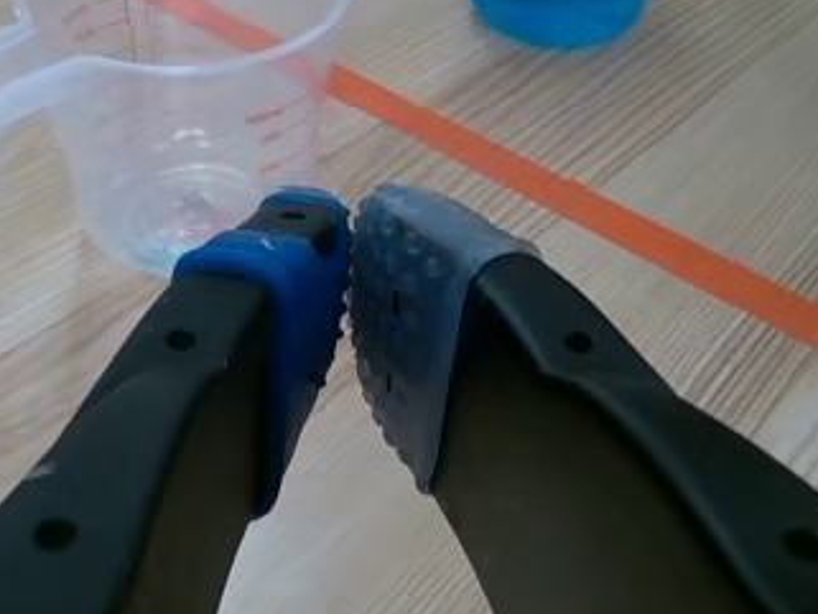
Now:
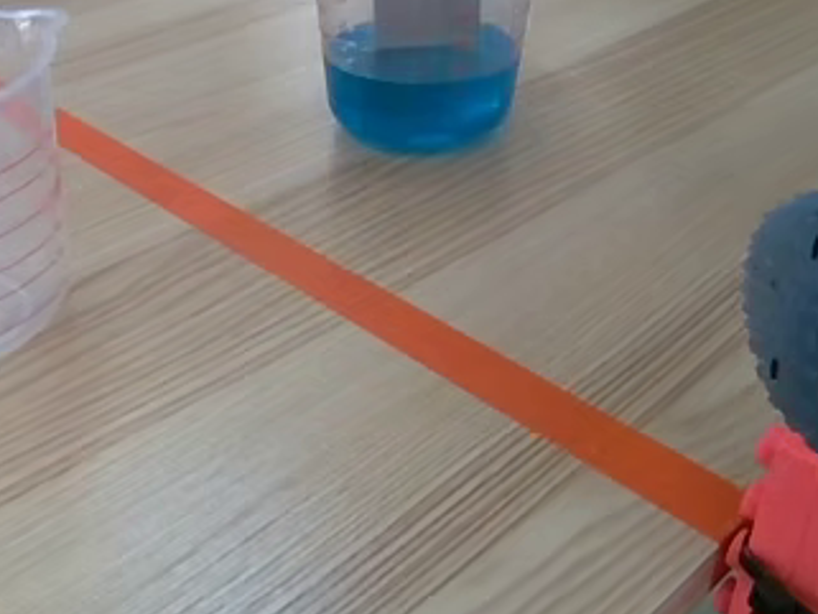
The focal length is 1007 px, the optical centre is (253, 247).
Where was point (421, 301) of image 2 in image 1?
[621, 198]
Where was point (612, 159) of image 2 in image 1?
[739, 56]
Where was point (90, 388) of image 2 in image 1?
hidden
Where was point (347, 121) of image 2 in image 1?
[489, 12]
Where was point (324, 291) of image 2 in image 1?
[531, 188]
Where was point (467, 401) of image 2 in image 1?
[696, 293]
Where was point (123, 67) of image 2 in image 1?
out of view
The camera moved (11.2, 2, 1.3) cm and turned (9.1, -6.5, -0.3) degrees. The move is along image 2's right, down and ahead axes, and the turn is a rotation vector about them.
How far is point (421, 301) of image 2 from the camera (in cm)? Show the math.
Same point in image 1: (621, 198)
Lens distortion: small
Without the rotation = (621, 198) rotated by (-9.1, 6.5, 0.3) degrees = (759, 363)
Shift in x = 759 - 421 = 338 px
Pixels from centre = 759 - 253 = 506 px
Depth = (focal length * move right - pixels from centre * move ahead) / shift = (1007 * 11.2 - 506 * 1.3) / 338 = (11278.4 - 657.8) / 338 = 10620.6 / 338 = 31.4 cm
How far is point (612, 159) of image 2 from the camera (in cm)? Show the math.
Same point in image 1: (739, 56)
Lens distortion: small
Without the rotation = (739, 56) rotated by (-9.1, 6.5, 0.3) degrees = (879, 214)
Shift in x = 879 - 612 = 267 px
Pixels from centre = 879 - 253 = 626 px
Depth = (focal length * move right - pixels from centre * move ahead) / shift = (1007 * 11.2 - 626 * 1.3) / 267 = (11278.4 - 813.8) / 267 = 10464.6 / 267 = 39.2 cm
